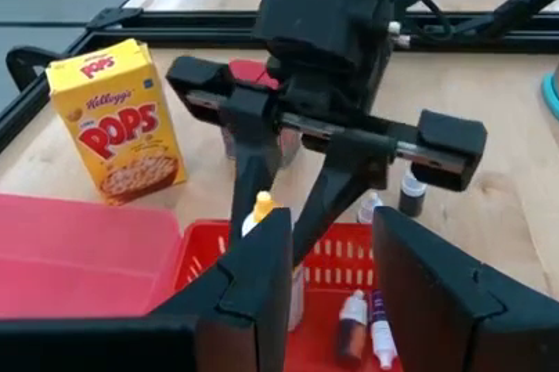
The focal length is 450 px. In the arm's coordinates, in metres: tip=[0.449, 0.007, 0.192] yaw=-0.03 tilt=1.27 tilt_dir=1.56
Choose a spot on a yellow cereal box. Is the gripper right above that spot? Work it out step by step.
Yellow cereal box: pixel (107, 96)
Going straight down, the gripper lands: below the picture
Error right in the picture: about -0.144 m
Error up in the picture: about 0.197 m
Picture right, in the arm's axes = (cos(yaw), sin(yaw)) = (cos(-0.03), sin(-0.03)) = (1.000, -0.030)
Picture up, in the arm's axes = (-sin(yaw), cos(yaw)) = (0.030, 1.000)
Move = error right * picture right + error up * picture up = -0.144 * (1.000, -0.030) + 0.197 * (0.030, 1.000) = (-0.138, 0.201) m
New position = tip + move = (0.449, 0.007) + (-0.138, 0.201) = (0.311, 0.208) m
Distance to move = sqrt((-0.138)^2 + 0.201^2) = 0.244 m
Lined up (within 0.02 m)? 0.244 >= 0.02, so no
